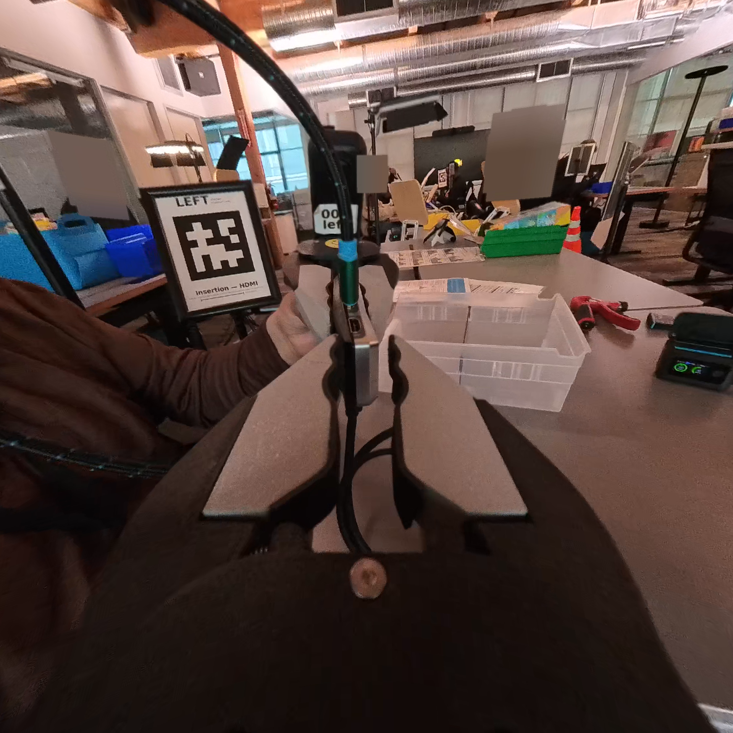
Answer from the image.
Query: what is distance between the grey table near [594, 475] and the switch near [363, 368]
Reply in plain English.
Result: About 12.9 inches apart.
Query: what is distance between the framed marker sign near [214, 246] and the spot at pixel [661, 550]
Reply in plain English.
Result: About 35.9 inches apart.
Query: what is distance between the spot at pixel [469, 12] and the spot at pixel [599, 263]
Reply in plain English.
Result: About 171.1 inches apart.
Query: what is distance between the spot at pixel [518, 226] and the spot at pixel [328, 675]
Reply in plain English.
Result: About 52.8 inches apart.
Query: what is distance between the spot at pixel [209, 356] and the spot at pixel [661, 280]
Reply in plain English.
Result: About 156.8 inches apart.
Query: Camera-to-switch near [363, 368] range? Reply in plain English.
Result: Approximately 6.0 inches.
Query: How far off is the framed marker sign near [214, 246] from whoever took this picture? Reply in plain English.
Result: Close to 29.6 inches.
